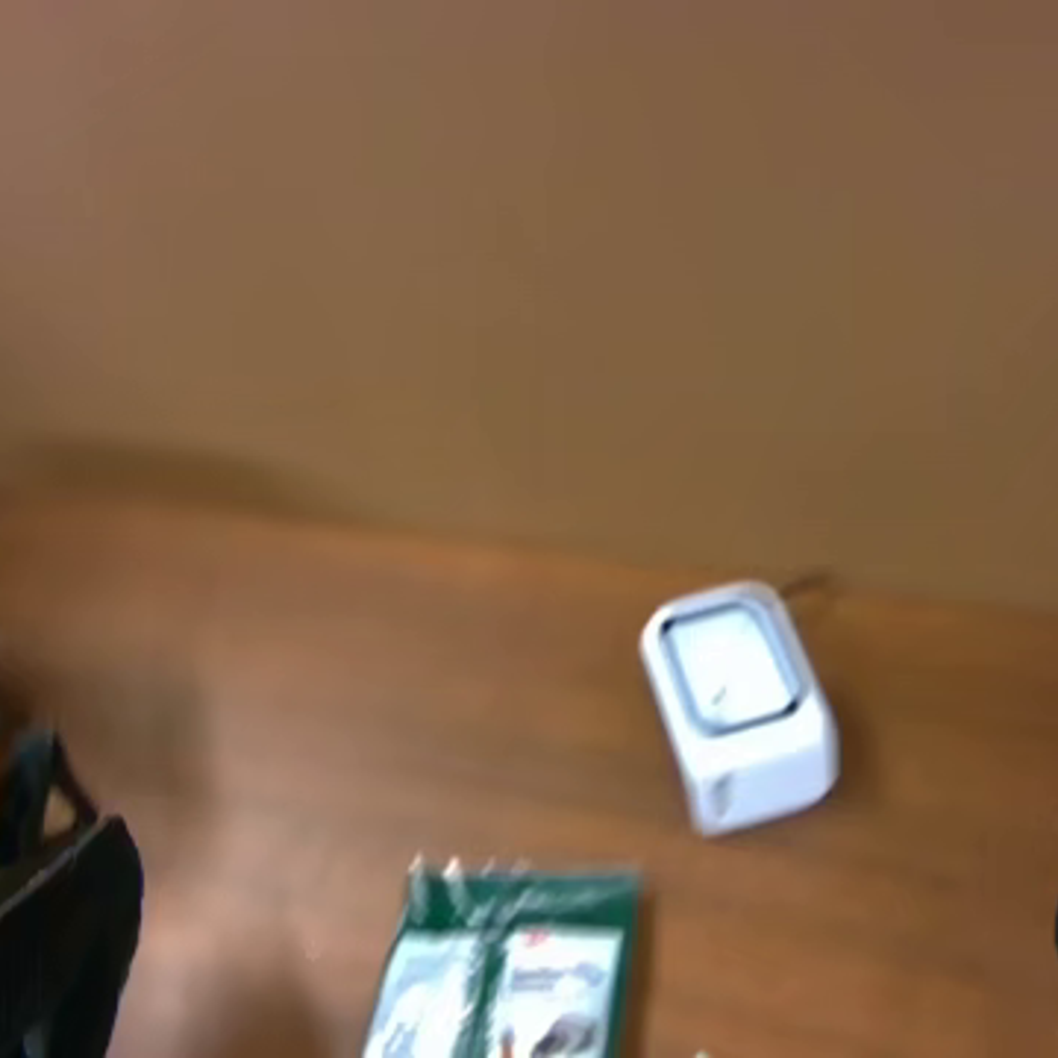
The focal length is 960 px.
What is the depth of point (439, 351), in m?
0.697
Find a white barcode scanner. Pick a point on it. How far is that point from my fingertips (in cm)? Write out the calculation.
Where the fingertips would meet: pixel (597, 876), depth ~ 9.5 cm
White barcode scanner: pixel (747, 721), depth ~ 55.8 cm
Forward = object depth - fingertip depth = 55.8 - 9.5 = 46.3 cm
Right of the fingertips ~ 8.7 cm
Down from the fingertips ~ 7.9 cm
Distance = sqrt(forward**2 + right**2 + down**2) = sqrt(46.3**2 + 8.7**2 + 7.9**2) = 47.8 cm
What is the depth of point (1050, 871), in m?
0.536
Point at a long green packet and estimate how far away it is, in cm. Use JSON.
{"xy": [512, 944], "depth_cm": 51.6}
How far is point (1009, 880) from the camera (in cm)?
53.4
